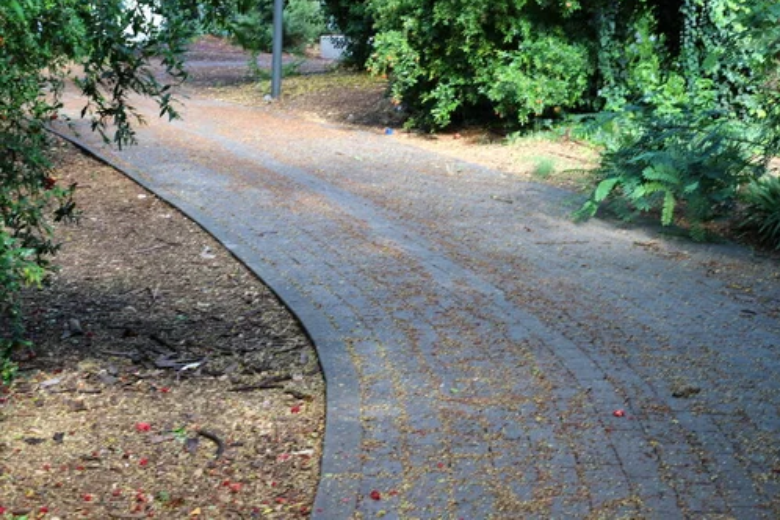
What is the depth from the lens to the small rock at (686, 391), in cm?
538.5
